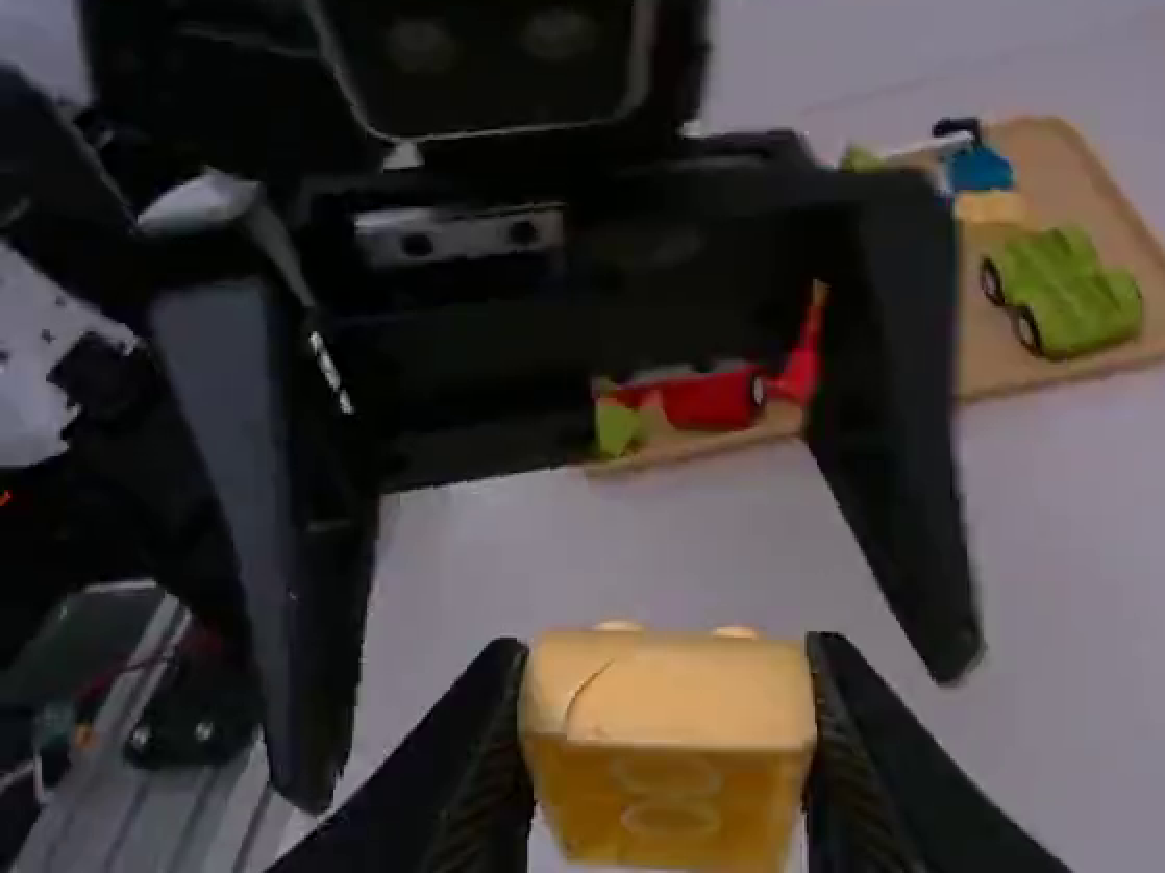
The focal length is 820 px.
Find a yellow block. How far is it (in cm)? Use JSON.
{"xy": [667, 736], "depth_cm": 8.1}
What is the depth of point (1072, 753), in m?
0.318
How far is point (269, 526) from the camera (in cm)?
11.6
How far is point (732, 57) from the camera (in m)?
0.732
